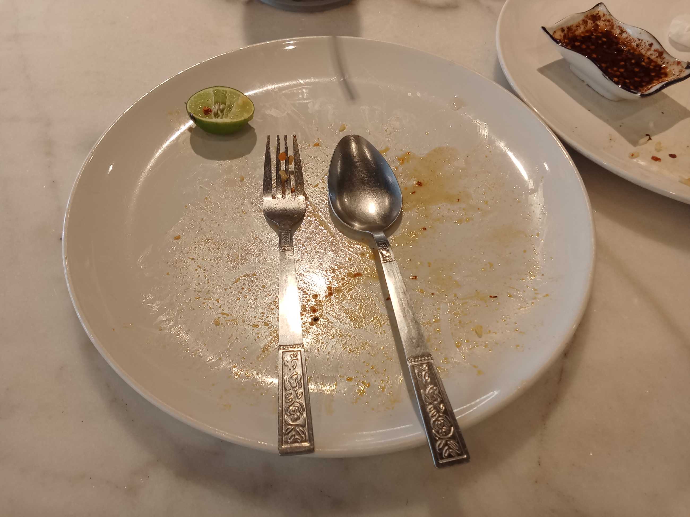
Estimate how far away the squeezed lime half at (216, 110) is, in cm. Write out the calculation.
Edges: (186, 110), (254, 110)
Physical size ≈ 4.1 cm
Size in pixels = 254 − 186 = 68 px
Focal length ≈ 540 px
Depth = focal length × physical size / size in pixels = 540 × 4.1 / 68 = 32.6 cm
